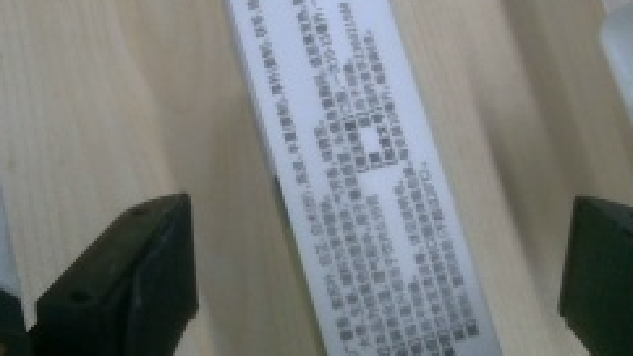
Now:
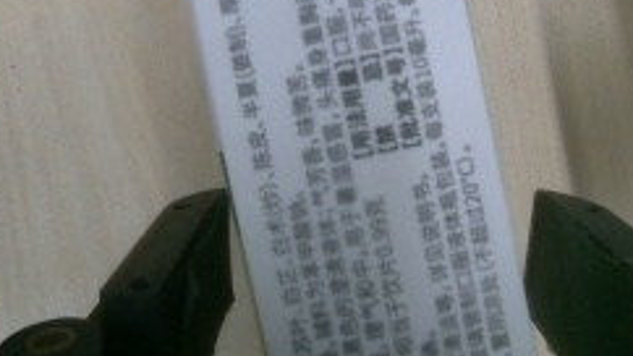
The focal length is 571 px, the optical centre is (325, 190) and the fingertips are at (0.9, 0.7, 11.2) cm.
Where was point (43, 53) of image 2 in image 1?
[86, 151]
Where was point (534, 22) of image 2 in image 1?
[471, 105]
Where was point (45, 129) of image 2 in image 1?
[88, 210]
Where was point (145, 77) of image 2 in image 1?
[169, 165]
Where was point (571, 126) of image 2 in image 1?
[509, 181]
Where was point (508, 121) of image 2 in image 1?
[460, 180]
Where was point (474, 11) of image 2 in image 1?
[425, 100]
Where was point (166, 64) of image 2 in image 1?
[187, 153]
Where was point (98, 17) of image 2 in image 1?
[131, 120]
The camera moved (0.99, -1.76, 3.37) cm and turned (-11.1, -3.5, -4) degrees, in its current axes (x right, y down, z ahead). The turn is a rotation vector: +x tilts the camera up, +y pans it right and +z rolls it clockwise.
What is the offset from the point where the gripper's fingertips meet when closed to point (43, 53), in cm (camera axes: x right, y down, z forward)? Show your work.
In image 1: (86, 151)
Lens distortion: small
Without the rotation = (86, 151) rotated by (11.1, 3.5, 4) degrees = (126, 23)
Disparity in x = 126 - 43 = 83 px
Pixels from centre = 126 - 325 = -199 px
Depth = (focal length * move right - pixels from centre * move ahead) / disparity = (571 * 0.99 - (-199) * 3.37) / 83 = (565.29 - (-670.63)) / 83 = 1235.92 / 83 = 14.9 cm
Right of the camera = (x - centre x) * depth / focal length = (43 - 325) * 14.9 / 571 = -7.4 cm
Down from the camera = (y - centre y) * depth / focal length = (53 - 190) * 14.9 / 571 = -3.6 cm
From the fingertips = (right, down, depth) - fingertips = (-7.4, -3.6, 14.9) - (0.9, 0.7, 11.2) = (-8.3, -4.3, 3.7) cm
Would closing now pinch that exact spot? no
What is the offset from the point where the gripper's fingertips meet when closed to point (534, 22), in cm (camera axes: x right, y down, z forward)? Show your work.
In image 1: (471, 105)
Lens distortion: small
Without the rotation = (471, 105) rotated by (11.1, 3.5, 4) degrees = (527, -3)
Disparity in y = -3 - 22 = -25 px
Pixels from centre = -3 - 190 = -193 px
Depth = (focal length * move down - pixels from centre * move ahead) / disparity = (571 * (-1.76) - (-193) * 3.37) / (-25) = (-1004.96 - (-650.41)) / (-25) = -354.55 / (-25) = 14.2 cm
Right of the camera = (x - centre x) * depth / focal length = (534 - 325) * 14.2 / 571 = 5.2 cm
Down from the camera = (y - centre y) * depth / focal length = (22 - 190) * 14.2 / 571 = -4.2 cm
From the fingertips = (right, down, depth) - fingertips = (5.2, -4.2, 14.2) - (0.9, 0.7, 11.2) = (4.3, -4.9, 3.0) cm
Would closing now pinch that exact spot? no
